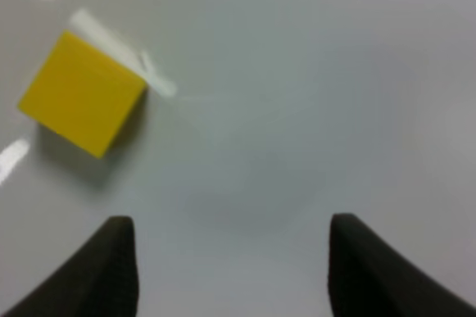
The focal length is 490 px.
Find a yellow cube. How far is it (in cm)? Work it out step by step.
Position in the image: (83, 95)
Opposite edges: (41, 69), (124, 120)
Span in the image = √((124 − 41)² + (120 − 69)²) = 97 px
Physical span ≈ 4.4 cm
Distance = focal length × physical span ÷ span in the image = 490 × 4.4 ÷ 97 = 22.2 cm
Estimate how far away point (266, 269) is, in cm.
27.2
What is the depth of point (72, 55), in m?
0.223
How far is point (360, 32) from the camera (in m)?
0.270
